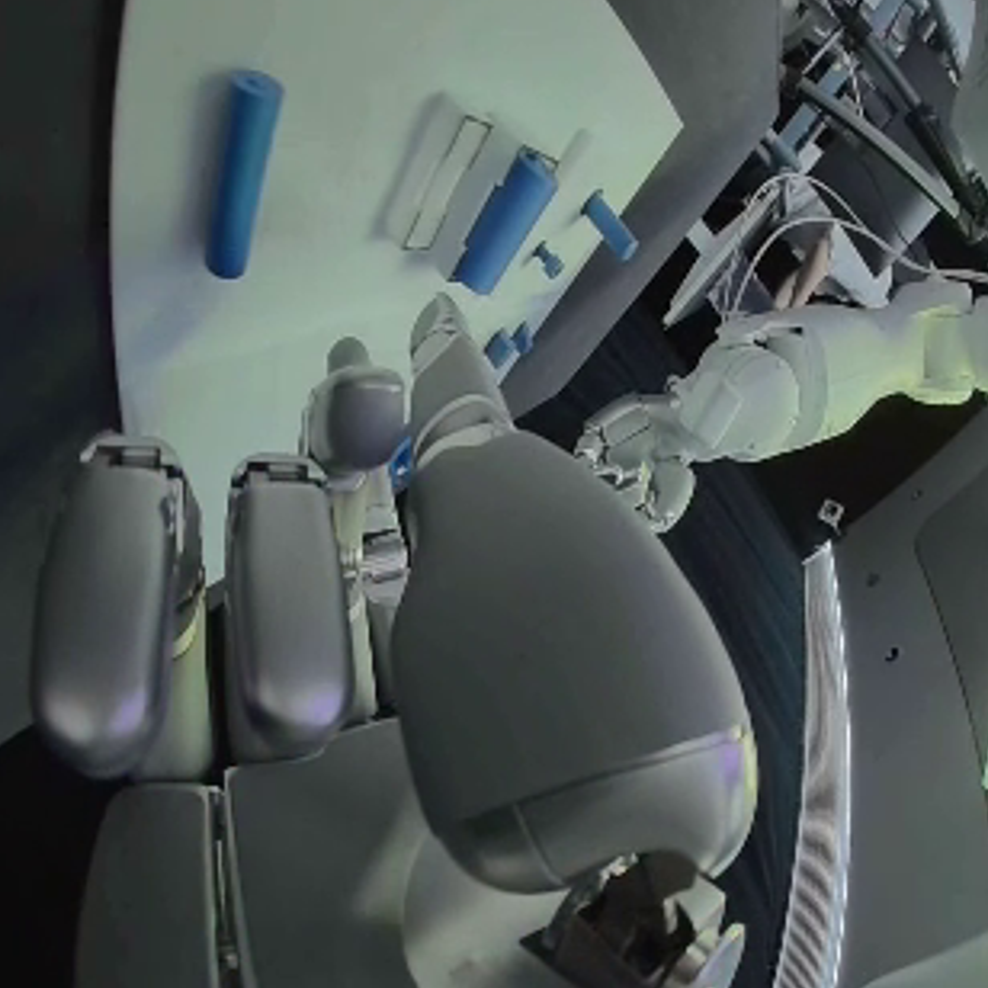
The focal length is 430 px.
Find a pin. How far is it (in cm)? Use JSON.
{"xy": [242, 174], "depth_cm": 9.8}
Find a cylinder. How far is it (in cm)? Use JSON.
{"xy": [508, 216], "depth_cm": 18.2}
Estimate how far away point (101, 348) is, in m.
0.118
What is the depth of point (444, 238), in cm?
19.1
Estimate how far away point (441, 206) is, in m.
0.175
